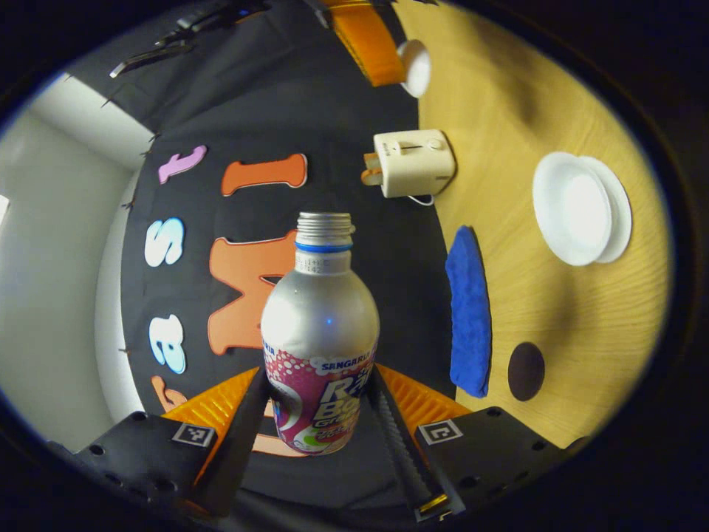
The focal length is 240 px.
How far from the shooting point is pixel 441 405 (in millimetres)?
87

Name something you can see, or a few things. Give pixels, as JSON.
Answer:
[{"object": "water bottle", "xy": [319, 346]}]

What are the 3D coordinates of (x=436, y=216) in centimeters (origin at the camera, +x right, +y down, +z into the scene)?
(23.4, -15.7, 62.7)

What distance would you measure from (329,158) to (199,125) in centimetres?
58.7

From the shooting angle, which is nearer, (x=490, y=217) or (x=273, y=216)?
(x=490, y=217)

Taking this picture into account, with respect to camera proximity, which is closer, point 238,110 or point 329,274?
point 329,274

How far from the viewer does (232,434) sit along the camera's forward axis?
2.33 inches

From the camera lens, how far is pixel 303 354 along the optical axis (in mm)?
90

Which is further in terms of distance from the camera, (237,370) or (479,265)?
(237,370)

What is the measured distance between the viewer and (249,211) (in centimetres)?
58.2

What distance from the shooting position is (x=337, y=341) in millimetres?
92

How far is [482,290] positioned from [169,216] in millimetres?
954

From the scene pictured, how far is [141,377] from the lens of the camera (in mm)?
622

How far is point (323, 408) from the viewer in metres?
0.099

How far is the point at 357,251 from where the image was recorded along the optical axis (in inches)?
23.15

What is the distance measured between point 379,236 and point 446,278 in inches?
8.11

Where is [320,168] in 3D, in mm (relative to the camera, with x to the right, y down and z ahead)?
(-77, -286, 555)

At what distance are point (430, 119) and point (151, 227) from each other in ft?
3.445
